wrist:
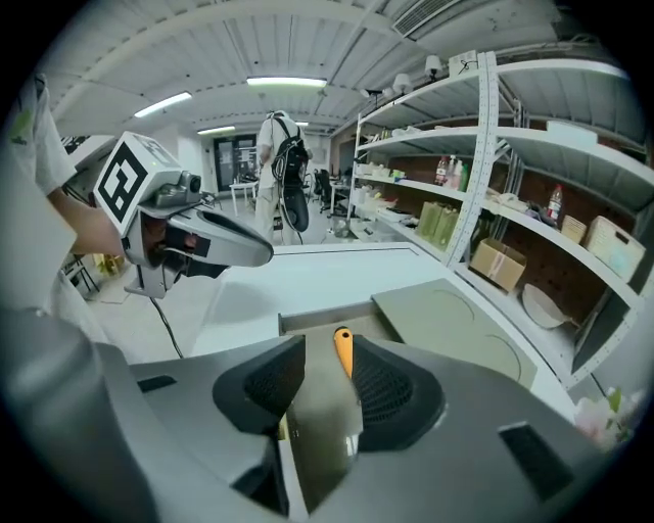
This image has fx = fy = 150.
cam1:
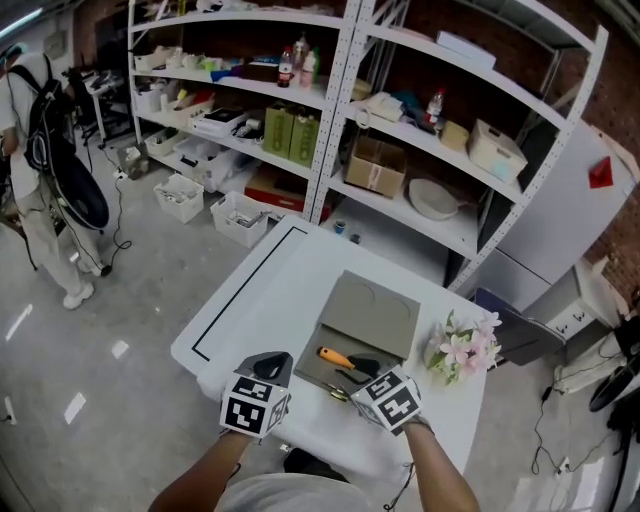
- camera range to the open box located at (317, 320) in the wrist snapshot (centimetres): 21.2
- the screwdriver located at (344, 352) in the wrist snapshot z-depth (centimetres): 16.7
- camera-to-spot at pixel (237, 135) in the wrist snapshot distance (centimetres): 446.8
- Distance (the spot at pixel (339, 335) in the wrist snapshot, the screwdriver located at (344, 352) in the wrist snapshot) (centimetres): 2.3
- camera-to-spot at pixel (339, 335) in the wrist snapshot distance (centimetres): 18.5
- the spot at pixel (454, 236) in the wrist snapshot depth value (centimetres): 81.9
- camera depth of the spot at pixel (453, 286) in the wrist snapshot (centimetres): 25.1
